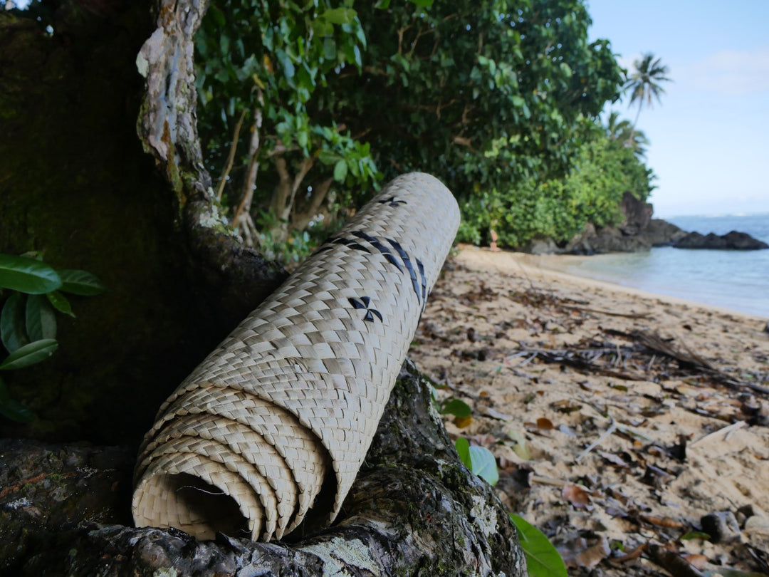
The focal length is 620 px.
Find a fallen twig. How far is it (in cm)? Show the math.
Position in the image: (720, 432)
Opposite edges: (689, 444), (745, 422)
Apparent size = sqrt((745 - 689)^2 + (444 - 422)^2) = 60 px
Real size ≈ 13.5 cm
Depth = focal length * real size / apparent size = 620 * 13.5 / 60 = 139.5 cm
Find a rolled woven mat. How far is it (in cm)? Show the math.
Position in the image: (298, 379)
Opposite edges: (184, 530), (446, 189)
Apparent size = sqrt((446 - 184)^2 + (530 - 189)^2) = 430 px
Real size ≈ 44.0 cm
Depth = focal length * real size / apparent size = 620 * 44.0 / 430 = 63.4 cm
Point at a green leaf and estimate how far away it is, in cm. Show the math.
Position in the image: (80, 282)
Opposite edges: (59, 276), (105, 289)
Apparent size = sqrt((105 - 59)^2 + (289 - 276)^2) = 48 px
Real size ≈ 6.6 cm
Depth = focal length * real size / apparent size = 620 * 6.6 / 48 = 85.2 cm
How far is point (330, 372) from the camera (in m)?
0.641
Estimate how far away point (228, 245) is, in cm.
90.7
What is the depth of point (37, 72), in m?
0.918
